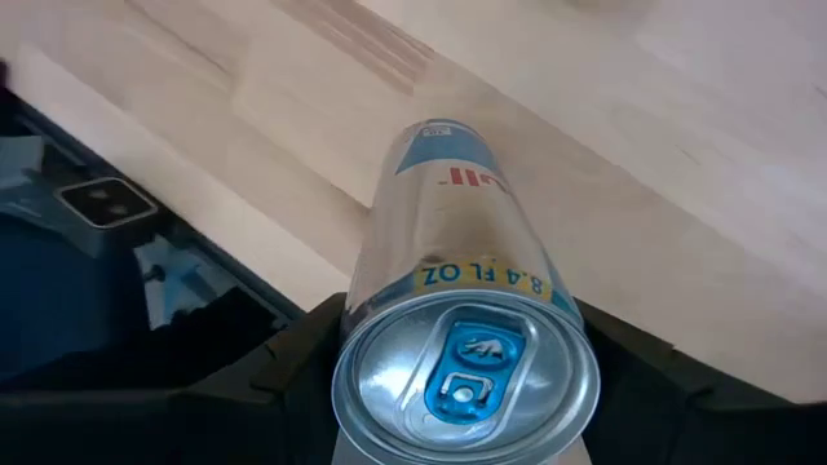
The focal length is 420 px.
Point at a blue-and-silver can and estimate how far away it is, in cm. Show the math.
Location: (467, 380)
Opposite edges: (350, 290), (567, 293)
Size in pixels = √((567 − 350)² + (293 − 290)²) = 217 px
True size ≈ 4.4 cm
Depth = focal length × true size ÷ size in pixels = 420 × 4.4 ÷ 217 = 8.5 cm
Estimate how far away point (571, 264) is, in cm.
22.2
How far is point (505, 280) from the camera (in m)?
0.077
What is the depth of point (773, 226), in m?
0.188
